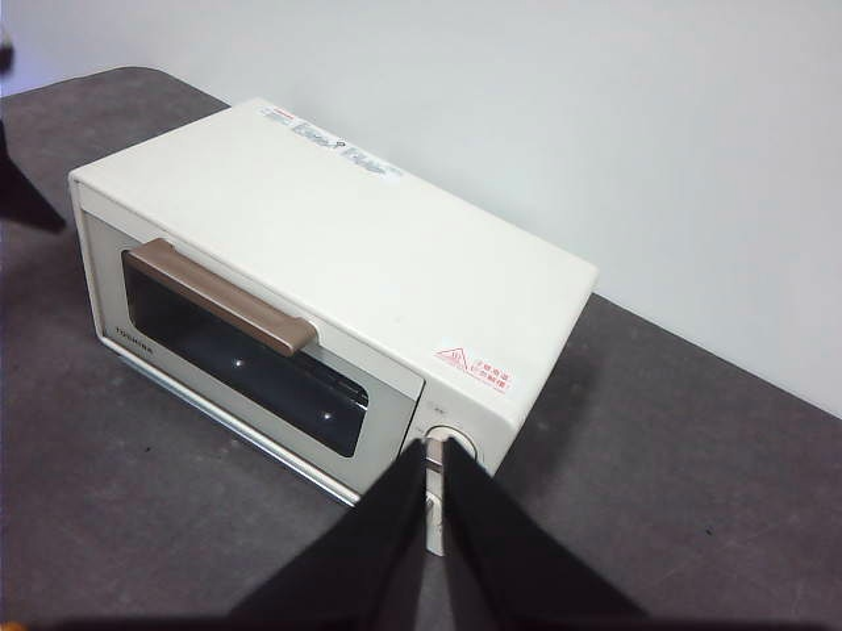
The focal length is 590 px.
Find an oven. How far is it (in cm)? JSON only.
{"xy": [369, 222], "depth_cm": 46.2}
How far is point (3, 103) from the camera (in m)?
0.794
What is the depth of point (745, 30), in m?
0.591
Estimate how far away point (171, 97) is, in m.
0.922
